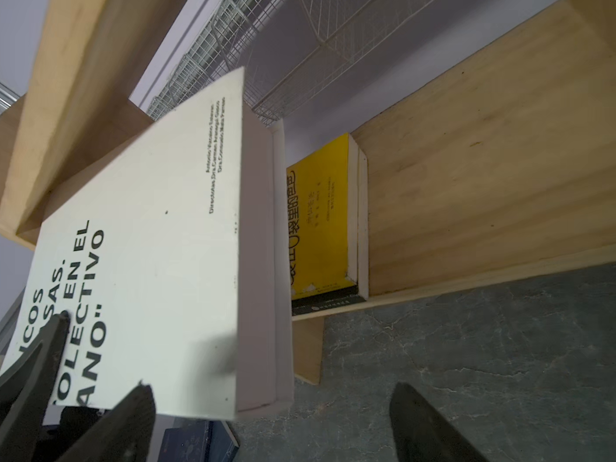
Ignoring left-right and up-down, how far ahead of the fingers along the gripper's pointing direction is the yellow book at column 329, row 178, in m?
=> about 0.192 meters
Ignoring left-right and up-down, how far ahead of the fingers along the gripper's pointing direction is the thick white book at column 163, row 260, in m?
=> about 0.065 meters
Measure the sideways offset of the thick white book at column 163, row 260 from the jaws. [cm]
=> 5.3 centimeters left
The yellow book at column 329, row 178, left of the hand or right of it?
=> right
